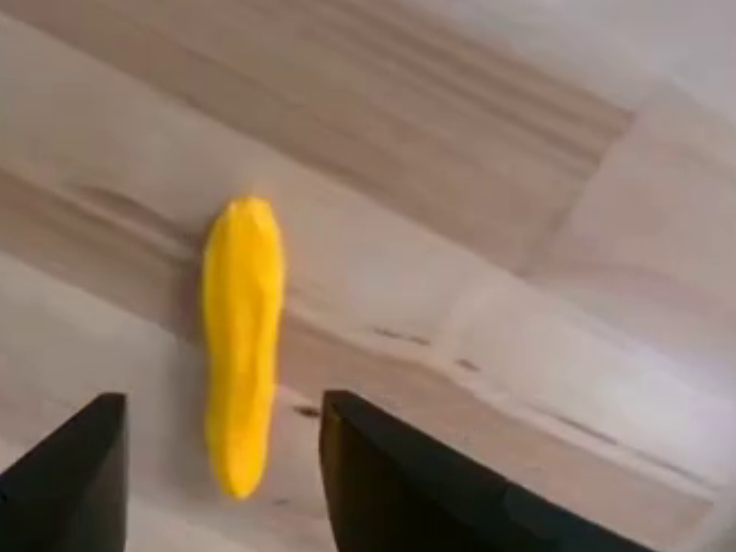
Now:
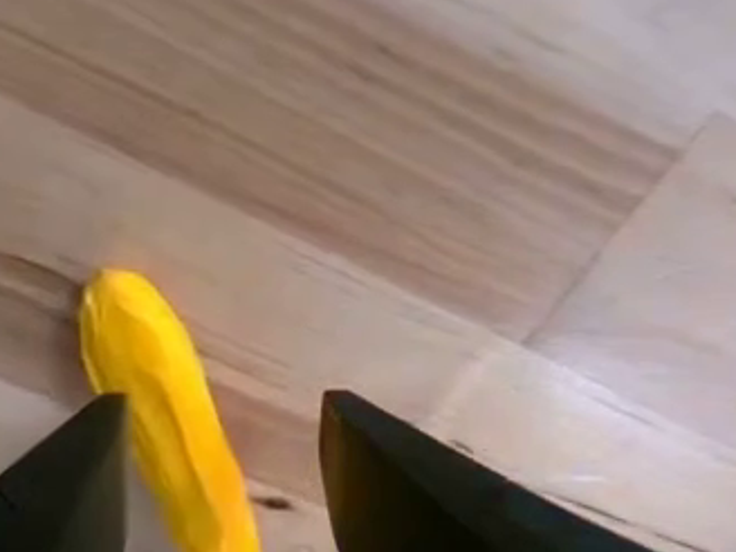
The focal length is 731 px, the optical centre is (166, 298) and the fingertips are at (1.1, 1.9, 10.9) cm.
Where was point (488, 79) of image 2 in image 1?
[475, 54]
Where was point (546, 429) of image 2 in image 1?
[536, 350]
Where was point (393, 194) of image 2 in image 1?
[404, 145]
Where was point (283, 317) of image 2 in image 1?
[322, 245]
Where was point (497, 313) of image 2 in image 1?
[492, 247]
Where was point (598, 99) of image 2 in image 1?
[564, 72]
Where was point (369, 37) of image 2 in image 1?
[382, 21]
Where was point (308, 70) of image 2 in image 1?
[337, 48]
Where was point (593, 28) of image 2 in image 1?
[549, 10]
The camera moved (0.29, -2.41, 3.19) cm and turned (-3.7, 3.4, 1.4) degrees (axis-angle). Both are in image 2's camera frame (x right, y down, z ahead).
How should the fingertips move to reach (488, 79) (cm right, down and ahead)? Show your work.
In image 1: (475, 54)
Lens distortion: small
With the camera's turn undone = (475, 54) rotated by (3.7, -3.4, -1.4) degrees = (425, 0)
Disparity in y = 0 - 79 = -79 px
Pixels from centre = 0 - 298 = -298 px
Depth = (focal length * move down - pixels from centre * move ahead) / disparity = (731 * (-2.41) - (-298) * 3.19) / (-79) = (-1761.71 - (-950.62)) / (-79) = -811.09 / (-79) = 10.3 cm
Right of the camera = (x - centre x) * depth / focal length = (488 - 166) * 10.3 / 731 = 4.5 cm
Down from the camera = (y - centre y) * depth / focal length = (79 - 298) * 10.3 / 731 = -3.1 cm
Offset = (right, down, depth) - fingertips = (4.5, -3.1, 10.3) - (1.1, 1.9, 10.9) = (3.4, -5.0, -0.6) cm
Between the fingers? no
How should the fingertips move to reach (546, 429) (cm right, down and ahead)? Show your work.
In image 1: (536, 350)
Lens distortion: small
With the camera's turn undone = (536, 350) rotated by (3.7, -3.4, -1.4) degrees = (483, 294)
Disparity in y = 294 - 429 = -135 px
Pixels from centre = 294 - 298 = -4 px
Depth = (focal length * move down - pixels from centre * move ahead) / disparity = (731 * (-2.41) - (-4) * 3.19) / (-135) = (-1761.71 - (-12.76)) / (-135) = -1748.95 / (-135) = 13.0 cm
Right of the camera = (x - centre x) * depth / focal length = (546 - 166) * 13.0 / 731 = 6.8 cm
Down from the camera = (y - centre y) * depth / focal length = (429 - 298) * 13.0 / 731 = 2.3 cm
Offset = (right, down, depth) - fingertips = (6.8, 2.3, 13.0) - (1.1, 1.9, 10.9) = (5.7, 0.4, 2.1) cm
Between the fingers? no
